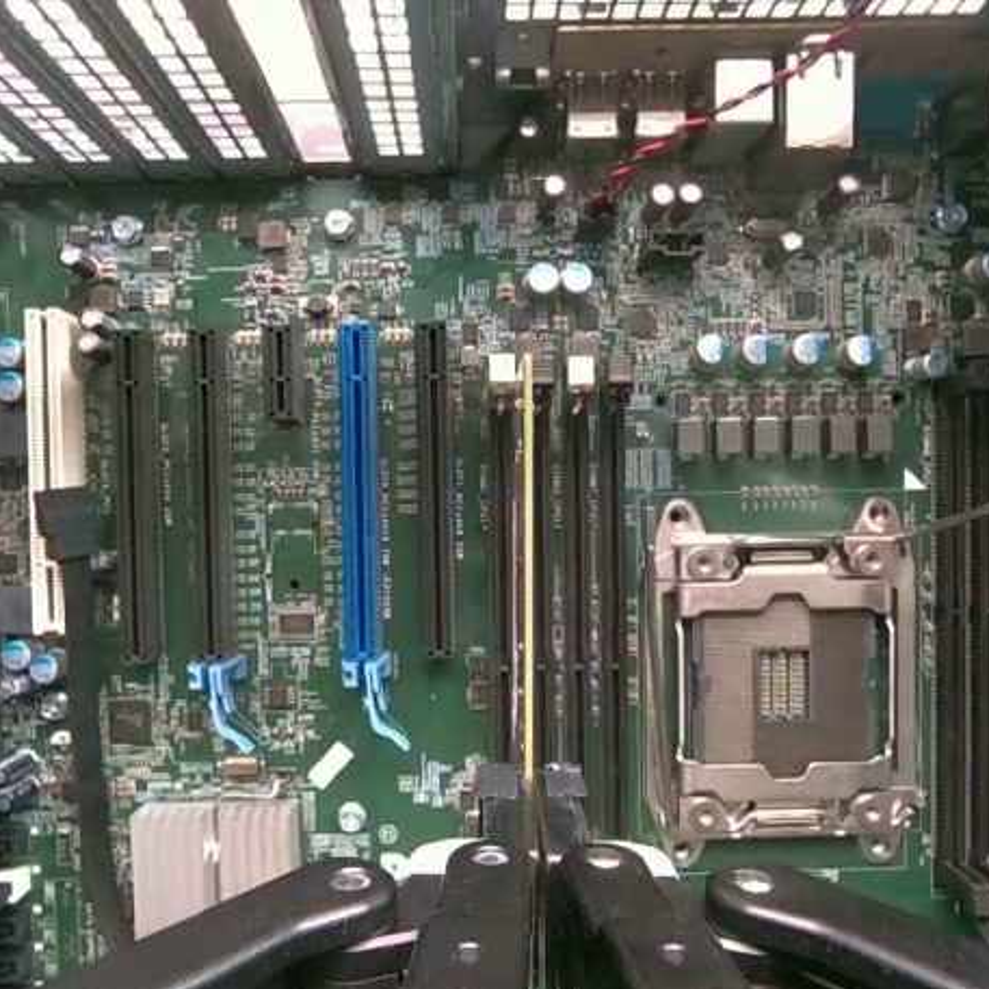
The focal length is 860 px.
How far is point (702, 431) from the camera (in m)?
0.23
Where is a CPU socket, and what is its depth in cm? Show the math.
Location: (780, 639)
Edge pixels: (778, 536), (782, 837)
Span in pixels = sqrt((782 - 778)^2 + (837 - 536)^2) = 301 px
Physical span ≈ 8.3 cm
Depth = focal length * physical span / span in pixels = 860 * 8.3 / 301 = 23.7 cm
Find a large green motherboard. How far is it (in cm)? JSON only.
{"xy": [598, 379], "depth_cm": 22.7}
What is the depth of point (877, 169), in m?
0.24
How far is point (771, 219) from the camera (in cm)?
23.3
